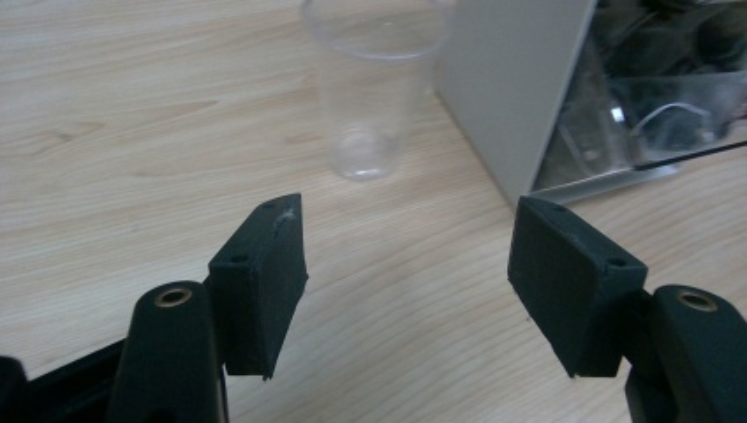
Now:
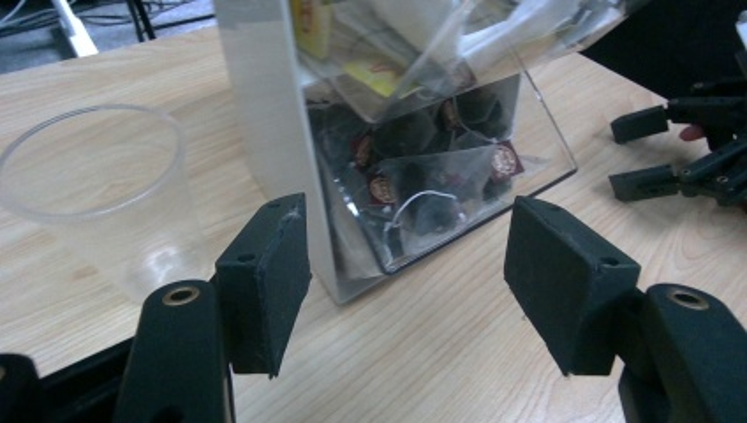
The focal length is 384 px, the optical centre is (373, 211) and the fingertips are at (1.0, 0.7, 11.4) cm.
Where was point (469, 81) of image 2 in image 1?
out of view
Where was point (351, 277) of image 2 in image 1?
[555, 185]
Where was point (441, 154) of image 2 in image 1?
[681, 77]
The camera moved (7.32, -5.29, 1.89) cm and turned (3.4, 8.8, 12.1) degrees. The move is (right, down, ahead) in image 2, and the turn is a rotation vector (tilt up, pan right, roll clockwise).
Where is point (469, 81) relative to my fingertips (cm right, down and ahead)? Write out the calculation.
Same point in image 1: out of view, so can't triangulate
Estimated depth ≈ 13.6 cm
Right of the camera = (x - centre x) × depth / focal length = (469 - 373) × 13.6 / 384 = 3.4 cm
Down from the camera = (y - centre y) × depth / focal length = (81 - 211) × 13.6 / 384 = -4.6 cm
From the fingertips = (right, down, depth) - fingertips = (3.4, -4.6, 13.6) - (1.0, 0.7, 11.4) = (2.4, -5.3, 2.2) cm
Between the fingers? no
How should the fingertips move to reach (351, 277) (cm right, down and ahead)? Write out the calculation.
Same point in image 1: (555, 185)
Lens distortion: small
Corrected for the turn = (555, 185) rotated by (-3.4, -8.8, -12.1) degrees = (480, 179)
Parallax in x = 480 - 351 = 129 px
Pixels from centre = 480 - 373 = 107 px
Depth = (focal length × move right - pixels from centre × move ahead) / parallax = (384 × 7.32 - 107 × 1.89) / 129 = (2810.88 - 202.23) / 129 = 2608.65 / 129 = 20.2 cm
Right of the camera = (x - centre x) × depth / focal length = (351 - 373) × 20.2 / 384 = -1.2 cm
Down from the camera = (y - centre y) × depth / focal length = (277 - 211) × 20.2 / 384 = 3.5 cm
From the fingertips = (right, down, depth) - fingertips = (-1.2, 3.5, 20.2) - (1.0, 0.7, 11.4) = (-2.2, 2.8, 8.8) cm
Between the fingers? no
